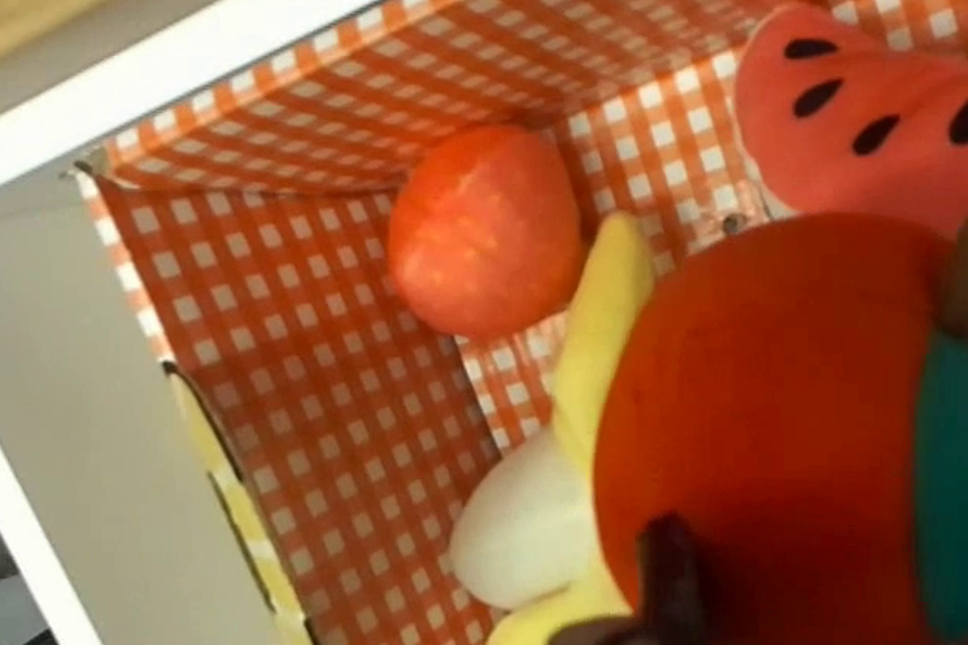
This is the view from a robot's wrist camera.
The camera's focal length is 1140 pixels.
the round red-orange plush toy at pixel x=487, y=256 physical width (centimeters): 5
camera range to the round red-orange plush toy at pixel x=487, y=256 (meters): 0.28
